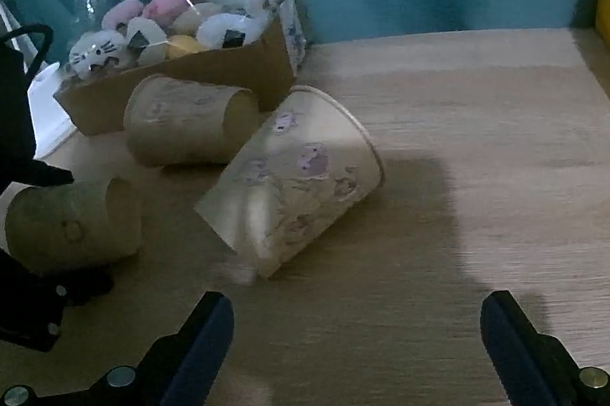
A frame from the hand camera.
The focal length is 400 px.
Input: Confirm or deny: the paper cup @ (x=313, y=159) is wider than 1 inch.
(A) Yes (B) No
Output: A
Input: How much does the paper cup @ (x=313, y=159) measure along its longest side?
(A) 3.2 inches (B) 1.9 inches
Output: A
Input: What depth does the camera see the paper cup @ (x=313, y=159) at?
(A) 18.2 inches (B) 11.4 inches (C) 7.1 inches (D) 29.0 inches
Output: C
